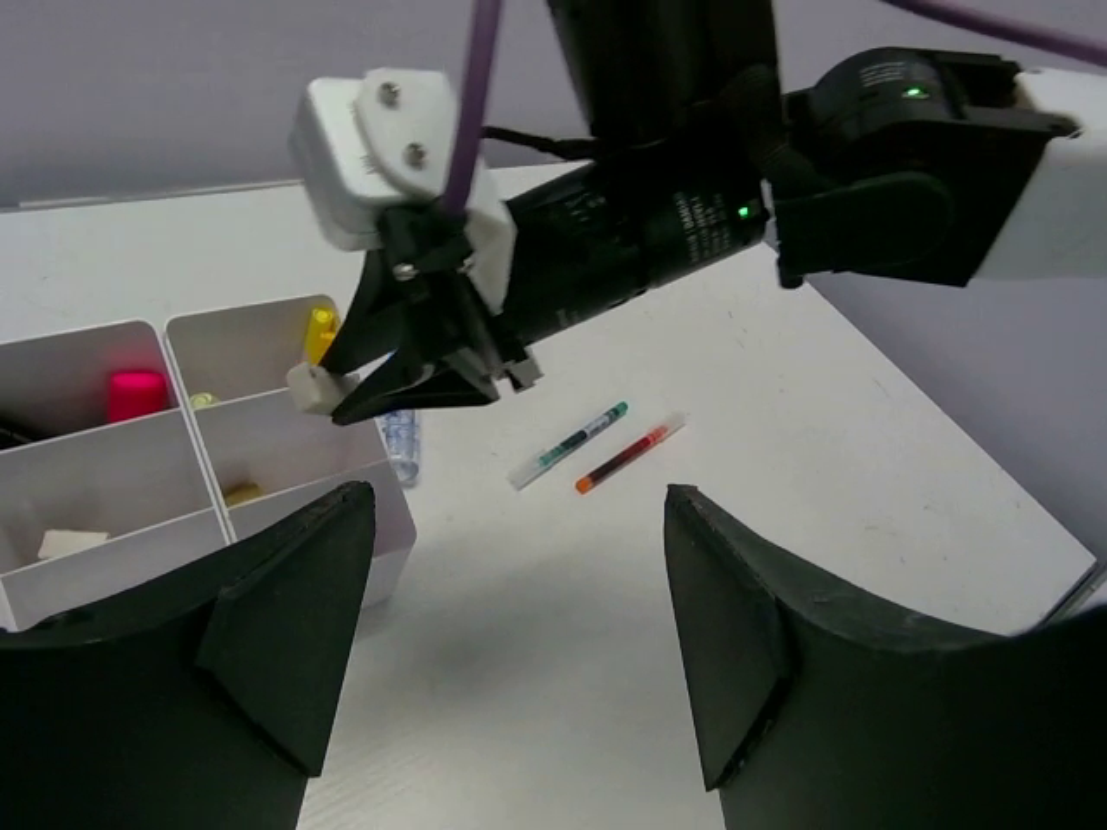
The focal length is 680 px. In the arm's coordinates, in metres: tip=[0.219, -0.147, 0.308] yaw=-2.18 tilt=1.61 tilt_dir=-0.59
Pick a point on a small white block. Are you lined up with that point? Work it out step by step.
Small white block: at (317, 389)
Where the gripper would land if it went straight down: (362, 804)
Gap right in the image: about -0.063 m
Gap up in the image: about 0.125 m
Image right, in the arm's axes = (cos(yaw), sin(yaw)) = (cos(-2.18), sin(-2.18)) = (-0.572, -0.820)
Image up, in the arm's axes = (-sin(yaw), cos(yaw)) = (0.820, -0.572)
Move = gap right * image right + gap up * image up = -0.063 * (-0.572, -0.820) + 0.125 * (0.820, -0.572) = (0.139, -0.020) m
New position = tip + move = (0.219, -0.147) + (0.139, -0.020) = (0.358, -0.167) m
Length of the move = sqrt(0.139^2 + (-0.020)^2) = 0.140 m
Lined up (within 0.02 m)? 0.140 >= 0.02, so no
